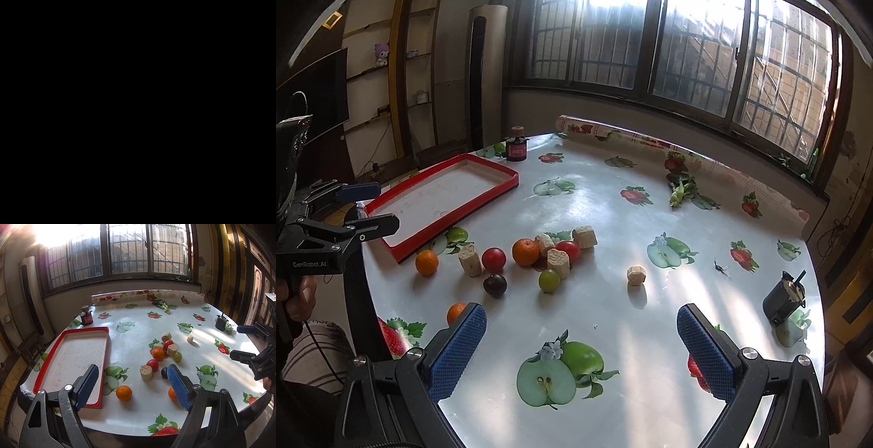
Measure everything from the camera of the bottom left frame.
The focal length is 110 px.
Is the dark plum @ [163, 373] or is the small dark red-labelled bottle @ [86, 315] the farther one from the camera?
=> small dark red-labelled bottle
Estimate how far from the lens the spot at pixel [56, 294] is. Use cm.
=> 142
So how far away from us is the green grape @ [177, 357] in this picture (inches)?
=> 11
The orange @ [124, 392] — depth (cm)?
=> 19
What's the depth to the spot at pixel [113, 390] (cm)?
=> 23
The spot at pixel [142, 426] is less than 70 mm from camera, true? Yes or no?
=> No.
